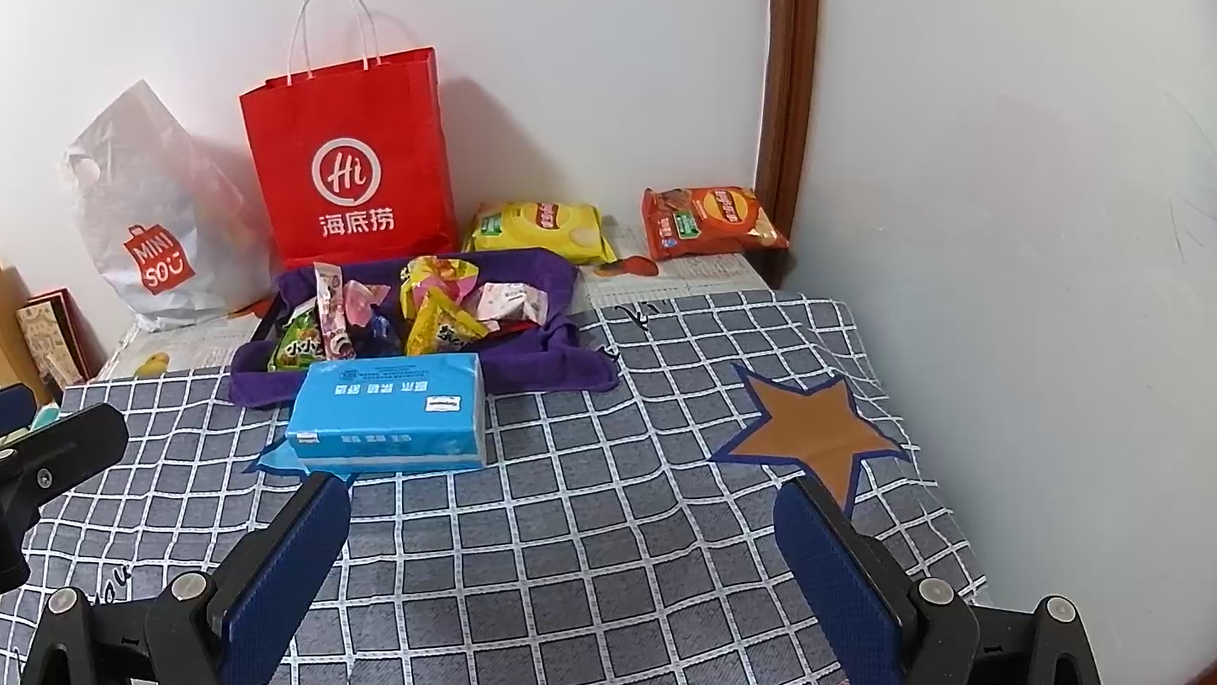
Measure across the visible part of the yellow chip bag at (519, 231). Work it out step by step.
True size ~ 16.9 cm
Opposite edges: (471, 229), (605, 235)
Size in pixels = sqrt((605 - 471)**2 + (235 - 229)**2) = 134 px
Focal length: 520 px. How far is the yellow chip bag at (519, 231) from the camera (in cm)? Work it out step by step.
Distance = focal length * true size / size in pixels = 520 * 16.9 / 134 = 65.6 cm
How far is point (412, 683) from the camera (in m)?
0.261
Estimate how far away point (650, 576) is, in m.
0.319
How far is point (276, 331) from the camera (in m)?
0.535
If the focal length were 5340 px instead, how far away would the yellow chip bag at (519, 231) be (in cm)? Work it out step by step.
Distance = focal length * true size / size in pixels = 5340 * 16.9 / 134 = 673.5 cm
